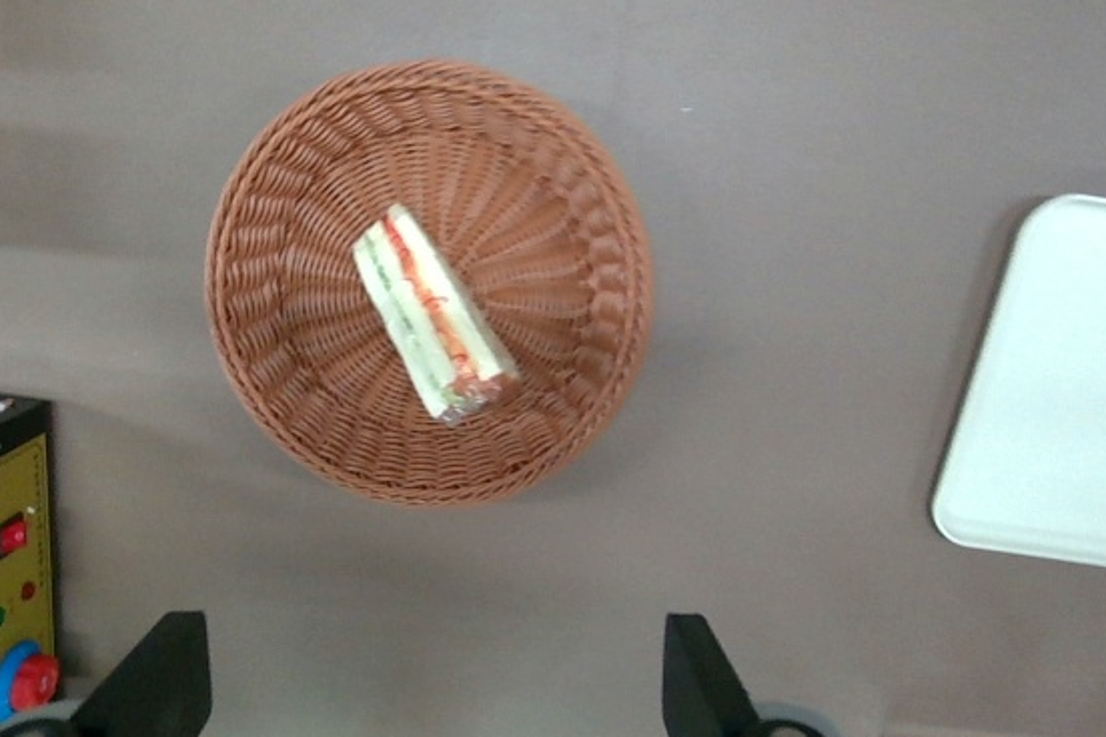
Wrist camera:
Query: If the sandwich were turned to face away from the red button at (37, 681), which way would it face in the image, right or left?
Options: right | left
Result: right
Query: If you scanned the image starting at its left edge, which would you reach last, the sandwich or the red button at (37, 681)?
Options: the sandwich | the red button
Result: the sandwich
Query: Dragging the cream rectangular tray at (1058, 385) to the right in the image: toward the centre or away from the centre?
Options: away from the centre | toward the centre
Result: away from the centre
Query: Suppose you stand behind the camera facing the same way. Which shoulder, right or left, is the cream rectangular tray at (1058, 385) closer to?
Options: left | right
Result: right
